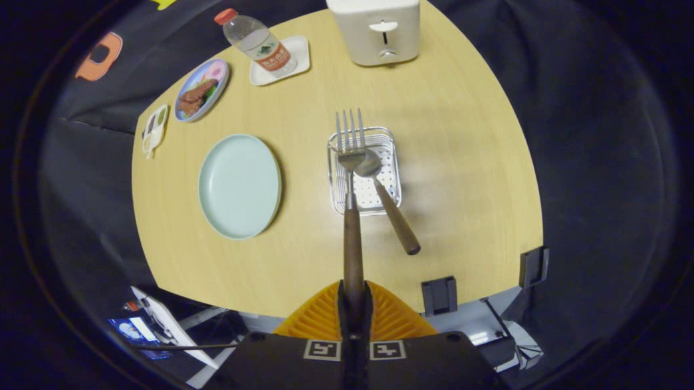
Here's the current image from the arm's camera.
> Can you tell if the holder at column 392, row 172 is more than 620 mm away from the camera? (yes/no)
No.
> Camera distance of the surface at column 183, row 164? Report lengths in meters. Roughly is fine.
0.41 m.
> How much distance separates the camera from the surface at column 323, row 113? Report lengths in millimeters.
333 mm.
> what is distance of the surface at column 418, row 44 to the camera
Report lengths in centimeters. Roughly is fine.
25 cm.
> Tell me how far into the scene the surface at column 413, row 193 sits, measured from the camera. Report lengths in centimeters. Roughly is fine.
30 cm.
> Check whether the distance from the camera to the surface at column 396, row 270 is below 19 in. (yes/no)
Yes.
